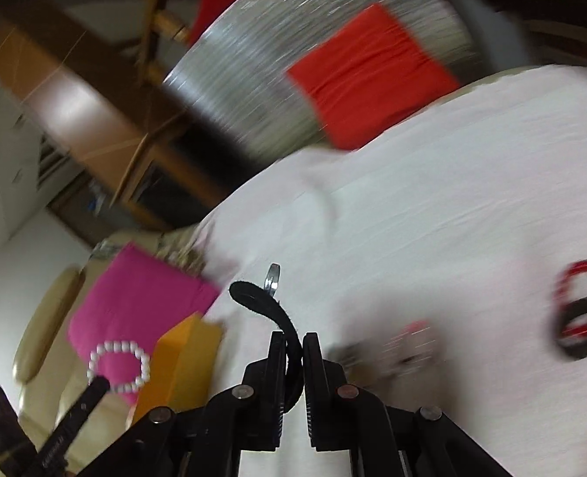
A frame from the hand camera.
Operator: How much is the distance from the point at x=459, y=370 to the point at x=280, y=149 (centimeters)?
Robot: 101.6
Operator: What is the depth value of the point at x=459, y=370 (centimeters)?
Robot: 14.7
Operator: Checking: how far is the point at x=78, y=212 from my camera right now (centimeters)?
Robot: 357.1
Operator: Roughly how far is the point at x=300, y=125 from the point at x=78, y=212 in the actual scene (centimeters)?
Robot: 458.2
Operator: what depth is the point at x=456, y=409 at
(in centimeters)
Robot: 12.9
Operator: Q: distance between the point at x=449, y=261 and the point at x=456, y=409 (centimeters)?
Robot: 12.9
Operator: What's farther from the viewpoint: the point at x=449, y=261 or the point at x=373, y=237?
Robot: point at x=373, y=237
